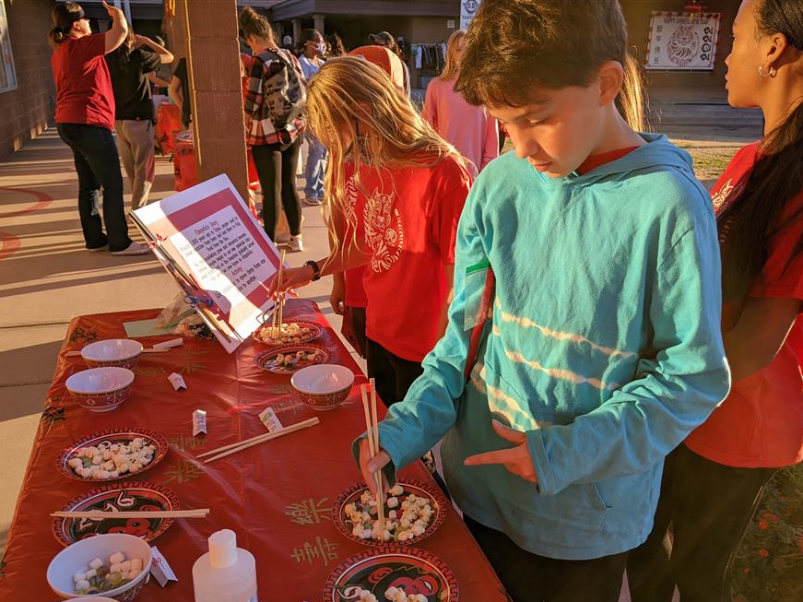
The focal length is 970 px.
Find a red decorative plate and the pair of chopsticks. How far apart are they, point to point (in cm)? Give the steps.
Red decorative plate: pixel (386, 576), depth ≈ 137.5 cm
Pair of chopsticks: pixel (135, 514), depth ≈ 148.1 cm
Offset in the image plane ≈ 39.4 cm
Depth offset = 148.1 − 137.5 = 10.6 cm
Straight-line distance = √(offset in the image plane² + depth offset²) = √(39.4² + 10.6²) = 40.8 cm
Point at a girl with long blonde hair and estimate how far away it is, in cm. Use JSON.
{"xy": [387, 215], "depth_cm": 200.3}
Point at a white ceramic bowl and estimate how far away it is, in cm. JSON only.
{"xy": [102, 553], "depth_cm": 137.5}
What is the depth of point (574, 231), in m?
1.318
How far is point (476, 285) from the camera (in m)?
1.451
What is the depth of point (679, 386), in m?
1.246
